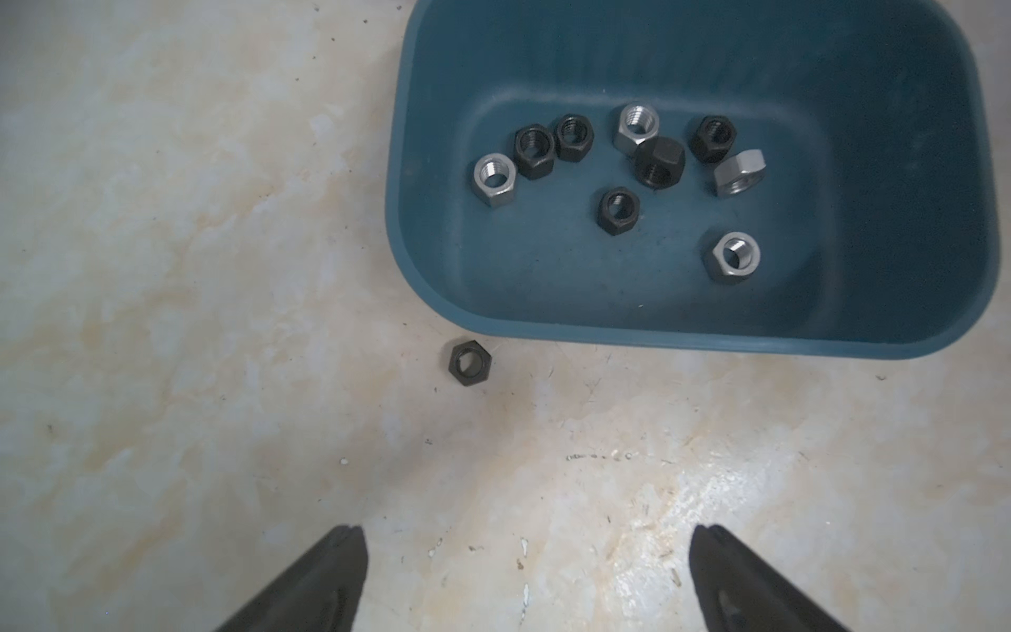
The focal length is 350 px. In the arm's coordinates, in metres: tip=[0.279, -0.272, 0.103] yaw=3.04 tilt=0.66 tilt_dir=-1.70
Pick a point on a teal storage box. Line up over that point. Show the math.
Teal storage box: pixel (875, 219)
Spot straight below the gripper: (513, 471)
Error right in the image ≈ 0.185 m
Error up in the image ≈ 0.118 m
Image right, in the arm's axes = (cos(yaw), sin(yaw)) = (cos(3.04), sin(3.04)) = (-0.995, 0.101)
Image up, in the arm's axes = (-sin(yaw), cos(yaw)) = (-0.101, -0.995)
Move = error right × image right + error up × image up = 0.185 × (-0.995, 0.101) + 0.118 × (-0.101, -0.995) = (-0.196, -0.099) m
New position = tip + move = (0.279, -0.272) + (-0.196, -0.099) = (0.083, -0.371) m
Length of the move = √((-0.196)² + (-0.099)²) = 0.220 m
Lined up before the move (within 0.02 m)? 0.220 ≥ 0.02, so no
